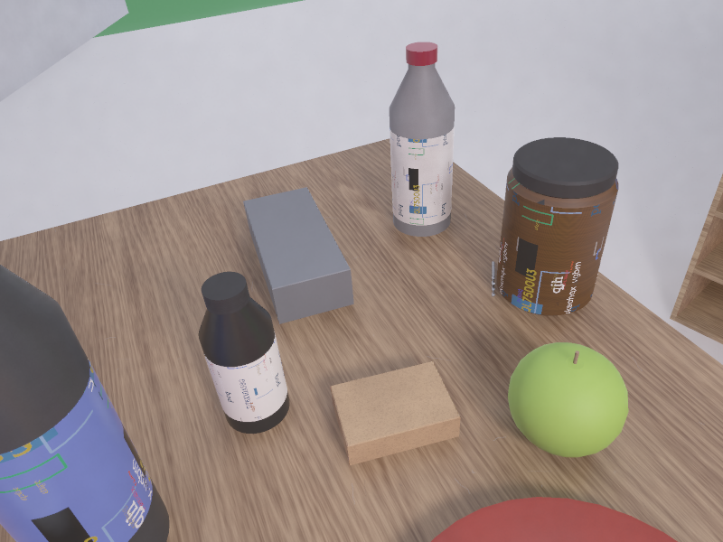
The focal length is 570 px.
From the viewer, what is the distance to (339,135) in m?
2.50

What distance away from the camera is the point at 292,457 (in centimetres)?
42.1

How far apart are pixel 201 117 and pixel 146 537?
2.65 m

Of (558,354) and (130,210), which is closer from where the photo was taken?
(558,354)

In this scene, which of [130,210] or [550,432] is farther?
[130,210]

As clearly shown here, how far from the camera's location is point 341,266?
1.729ft

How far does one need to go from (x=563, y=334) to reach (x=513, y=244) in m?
0.09

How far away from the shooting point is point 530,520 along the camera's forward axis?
35.5cm

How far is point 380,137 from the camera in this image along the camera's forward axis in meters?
2.45

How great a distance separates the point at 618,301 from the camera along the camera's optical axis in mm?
529

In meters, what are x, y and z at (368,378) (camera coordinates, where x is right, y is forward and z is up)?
(0.005, 0.444, -0.084)

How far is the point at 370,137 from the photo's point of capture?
8.067ft

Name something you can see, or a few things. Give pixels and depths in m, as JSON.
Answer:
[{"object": "bottle", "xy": [421, 146], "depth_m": 0.564}, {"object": "box", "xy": [394, 412], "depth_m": 0.417}, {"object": "jar", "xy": [556, 224], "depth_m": 0.453}]

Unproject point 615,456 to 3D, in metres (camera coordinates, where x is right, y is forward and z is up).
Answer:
(0.180, 0.404, -0.132)

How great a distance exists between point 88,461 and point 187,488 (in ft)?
0.42

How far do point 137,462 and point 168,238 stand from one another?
1.198ft

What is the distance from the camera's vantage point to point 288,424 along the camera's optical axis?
1.458ft
